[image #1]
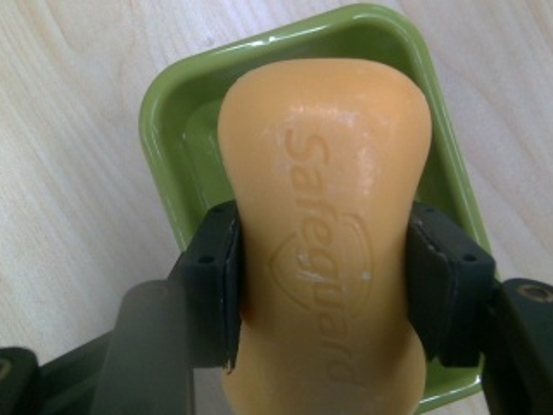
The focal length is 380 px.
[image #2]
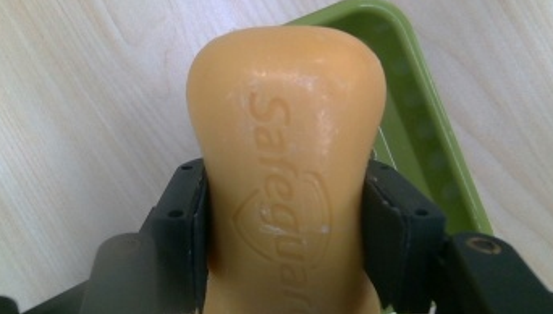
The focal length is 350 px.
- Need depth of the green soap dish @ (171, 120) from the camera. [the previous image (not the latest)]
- 12.0 cm
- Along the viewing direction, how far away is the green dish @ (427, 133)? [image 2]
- 15.2 cm
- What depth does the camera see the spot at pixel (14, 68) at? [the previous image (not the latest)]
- 14.7 cm
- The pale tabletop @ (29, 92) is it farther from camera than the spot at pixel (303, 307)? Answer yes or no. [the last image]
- Yes
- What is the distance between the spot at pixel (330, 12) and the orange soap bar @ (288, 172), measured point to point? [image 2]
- 9.4 cm
